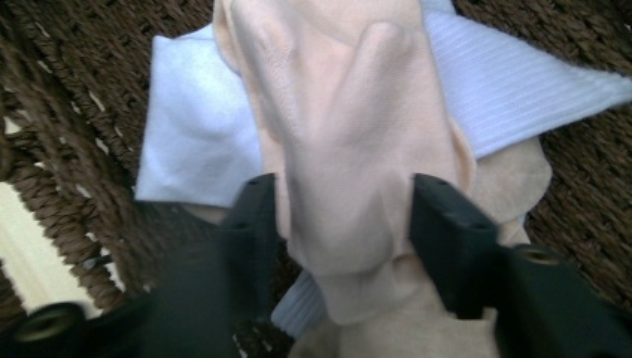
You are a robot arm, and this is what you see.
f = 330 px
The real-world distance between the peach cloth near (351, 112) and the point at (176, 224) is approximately eleven centimetres.
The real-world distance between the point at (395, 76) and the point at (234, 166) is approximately eight centimetres.
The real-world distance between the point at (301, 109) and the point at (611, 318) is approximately eight centimetres.
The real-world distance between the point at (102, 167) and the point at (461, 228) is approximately fourteen centimetres.
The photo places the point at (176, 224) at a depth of sixteen centimetres.
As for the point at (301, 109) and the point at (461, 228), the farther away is the point at (301, 109).
